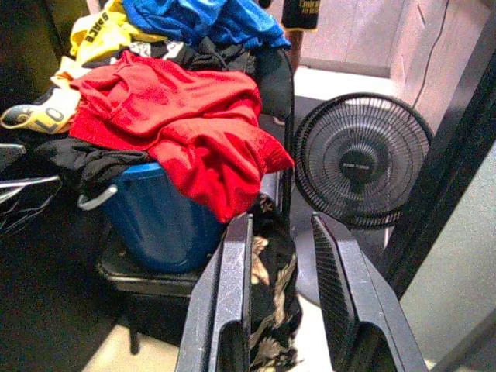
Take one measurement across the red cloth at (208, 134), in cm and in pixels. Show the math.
Real size ≈ 31.9 cm
Endpoints: (95, 69), (273, 171)
Size in the image = sqrt((273 - 95)^2 + (171 - 69)^2) = 205 px
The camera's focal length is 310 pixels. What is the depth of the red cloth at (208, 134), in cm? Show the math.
Distance from the camera = focal length * real size / size in the image = 310 * 31.9 / 205 = 48.2 cm
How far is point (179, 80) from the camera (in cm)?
51.0
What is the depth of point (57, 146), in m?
0.41
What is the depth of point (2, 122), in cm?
41.3
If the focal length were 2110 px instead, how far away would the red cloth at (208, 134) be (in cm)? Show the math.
Distance from the camera = focal length * real size / size in the image = 2110 * 31.9 / 205 = 328.3 cm
